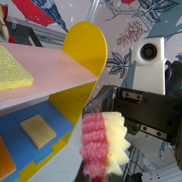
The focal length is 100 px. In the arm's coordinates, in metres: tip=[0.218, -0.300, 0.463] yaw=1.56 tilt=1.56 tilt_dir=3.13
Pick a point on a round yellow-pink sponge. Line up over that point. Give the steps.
Round yellow-pink sponge: at (103, 142)
Spot straight below the gripper: (79, 174)
Offset right in the picture ≈ -0.004 m
Offset up in the picture ≈ -0.010 m, ignoring height (the point only appears above the landing spot because of the viewpoint)
Picture right, in the arm's axes = (cos(yaw), sin(yaw)) = (cos(1.56), sin(1.56)) = (0.011, 1.000)
Picture up, in the arm's axes = (-sin(yaw), cos(yaw)) = (-1.000, 0.011)
Move = offset right × picture right + offset up × picture up = -0.004 × (0.011, 1.000) + (-0.010) × (-1.000, 0.011) = (0.010, -0.004) m
New position = tip + move = (0.218, -0.300) + (0.010, -0.004) = (0.228, -0.304) m
Distance to move = √(0.010² + (-0.004)²) = 0.011 m
Lined up before the move (within 0.02 m)? 0.011 < 0.02, so yes
